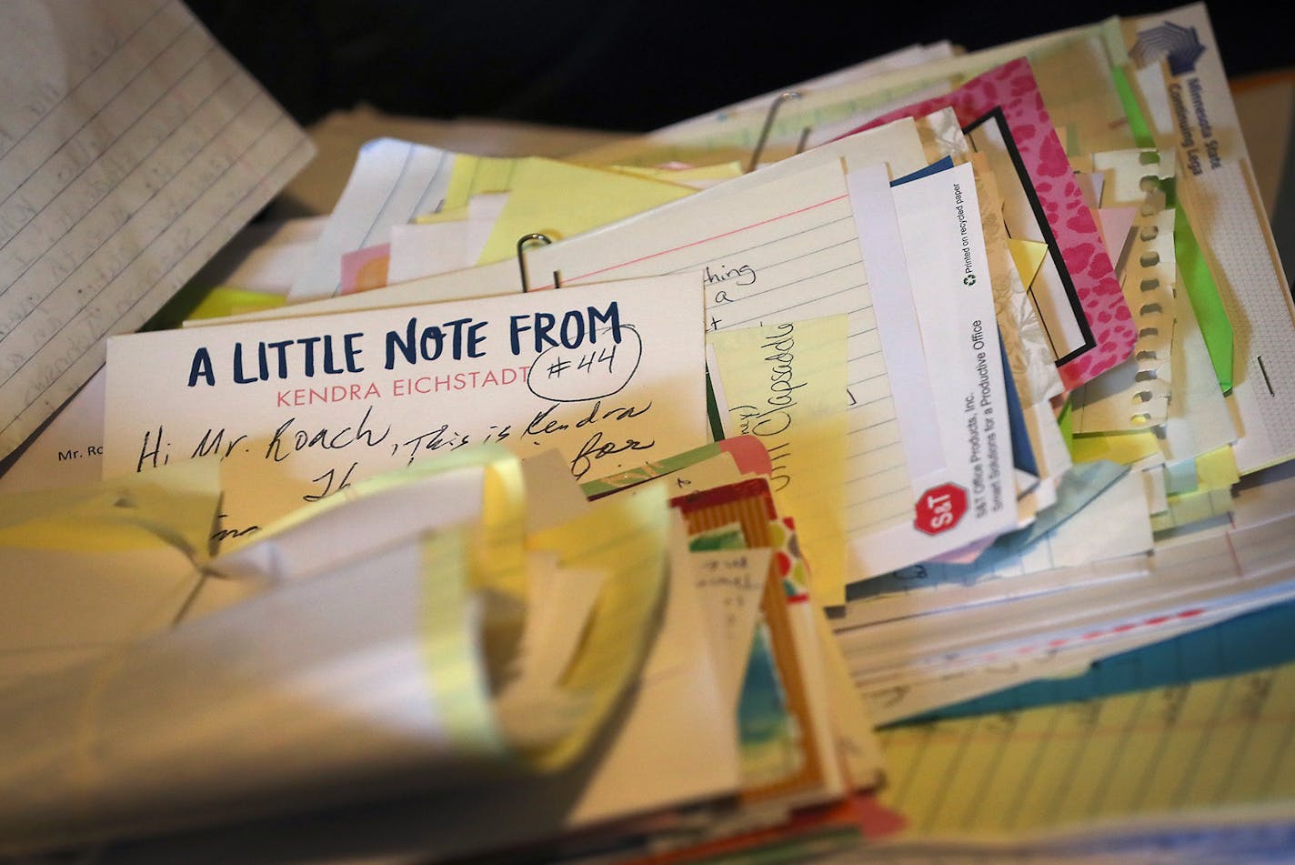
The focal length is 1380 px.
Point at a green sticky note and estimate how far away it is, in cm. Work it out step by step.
Position in the image: (1203, 299)
Edge pixels: (1179, 206), (1230, 388)
Span in pixels = √((1230 - 1179)² + (388 - 206)²) = 189 px
Actual span ≈ 4.8 cm
Distance from the camera = focal length × actual span / span in pixels = 1380 × 4.8 / 189 = 35.0 cm
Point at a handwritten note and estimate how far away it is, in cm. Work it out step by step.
Position in the image: (415, 391)
Edge pixels: (109, 422), (699, 360)
Span in pixels = √((699 - 109)² + (422 - 360)²) = 593 px
Actual span ≈ 15.0 cm
Distance from the camera = focal length × actual span / span in pixels = 1380 × 15.0 / 593 = 34.9 cm
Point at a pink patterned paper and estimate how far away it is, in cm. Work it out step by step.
Position in the image: (1054, 205)
Edge pixels: (982, 75), (1124, 357)
Span in pixels = √((1124 - 982)² + (357 - 75)²) = 316 px
Actual span ≈ 7.9 cm
Distance from the camera = focal length × actual span / span in pixels = 1380 × 7.9 / 316 = 34.5 cm
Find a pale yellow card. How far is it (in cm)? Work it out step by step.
Position in the image: (796, 427)
Edge pixels: (769, 326), (839, 602)
Span in pixels = √((839 - 769)² + (602 - 326)²) = 285 px
Actual span ≈ 7.0 cm
Distance from the camera = focal length × actual span / span in pixels = 1380 × 7.0 / 285 = 33.9 cm
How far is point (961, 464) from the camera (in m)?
0.318
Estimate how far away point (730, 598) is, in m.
0.292
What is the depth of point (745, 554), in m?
0.299
